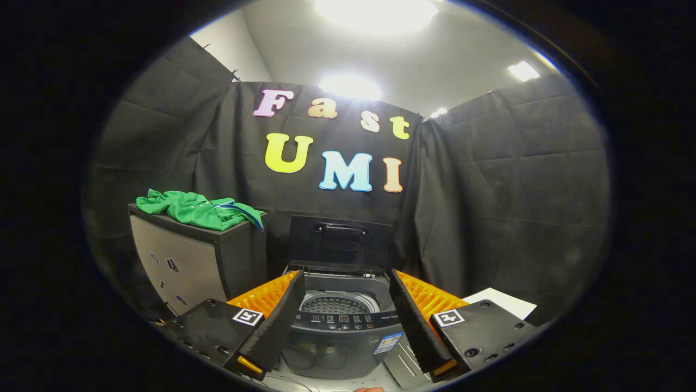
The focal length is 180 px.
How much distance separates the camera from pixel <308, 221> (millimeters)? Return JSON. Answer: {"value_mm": 564}
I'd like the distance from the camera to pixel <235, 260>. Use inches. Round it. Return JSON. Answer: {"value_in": 12}
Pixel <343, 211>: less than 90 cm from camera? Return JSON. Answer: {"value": false}
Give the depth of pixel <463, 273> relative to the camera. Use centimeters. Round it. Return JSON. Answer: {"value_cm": 79}
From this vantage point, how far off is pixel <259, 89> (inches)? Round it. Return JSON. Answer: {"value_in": 38}
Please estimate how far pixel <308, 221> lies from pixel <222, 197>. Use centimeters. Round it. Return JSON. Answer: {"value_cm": 78}
